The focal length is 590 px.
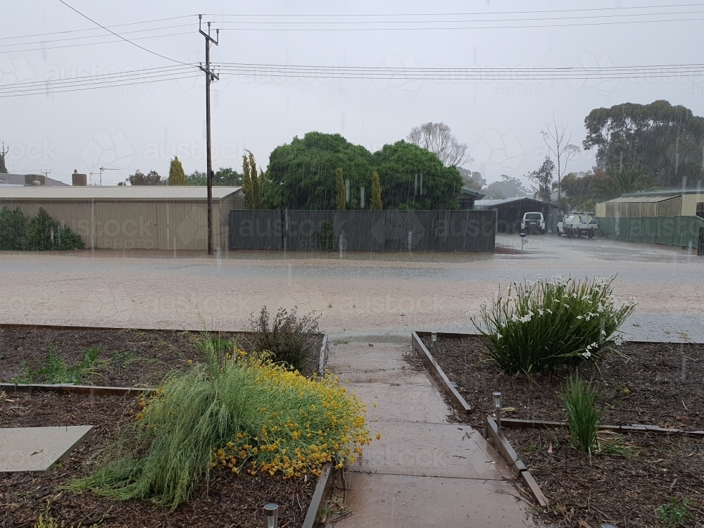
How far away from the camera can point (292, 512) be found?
10.2 ft

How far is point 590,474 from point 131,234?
87.8 ft

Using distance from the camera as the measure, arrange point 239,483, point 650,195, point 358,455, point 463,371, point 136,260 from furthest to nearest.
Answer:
point 650,195
point 136,260
point 463,371
point 358,455
point 239,483

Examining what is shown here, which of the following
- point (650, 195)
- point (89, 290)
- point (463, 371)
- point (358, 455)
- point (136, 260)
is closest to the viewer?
point (358, 455)

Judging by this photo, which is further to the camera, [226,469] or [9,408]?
[9,408]

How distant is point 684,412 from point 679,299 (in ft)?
28.4

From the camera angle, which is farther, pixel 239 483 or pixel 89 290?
pixel 89 290

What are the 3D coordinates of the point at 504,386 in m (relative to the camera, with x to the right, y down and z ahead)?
(1.41, 1.13, 5.43)

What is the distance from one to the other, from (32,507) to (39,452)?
0.69 meters

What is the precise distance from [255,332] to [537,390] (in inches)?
119

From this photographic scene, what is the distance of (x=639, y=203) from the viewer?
132 ft

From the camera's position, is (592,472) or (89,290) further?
(89,290)

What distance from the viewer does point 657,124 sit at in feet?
180

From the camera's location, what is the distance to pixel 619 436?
165 inches

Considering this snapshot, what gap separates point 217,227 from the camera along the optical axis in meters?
26.7

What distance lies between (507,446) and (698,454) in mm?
1251

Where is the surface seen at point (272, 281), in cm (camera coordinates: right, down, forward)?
(-200, 45, 1487)

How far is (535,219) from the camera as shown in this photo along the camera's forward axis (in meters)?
43.9

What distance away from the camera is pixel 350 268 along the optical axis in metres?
18.7

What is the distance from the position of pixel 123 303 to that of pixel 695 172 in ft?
172

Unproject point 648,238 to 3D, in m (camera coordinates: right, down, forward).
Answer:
(17.25, -1.50, 34.22)

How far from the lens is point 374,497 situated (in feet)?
11.3

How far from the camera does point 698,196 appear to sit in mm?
35125
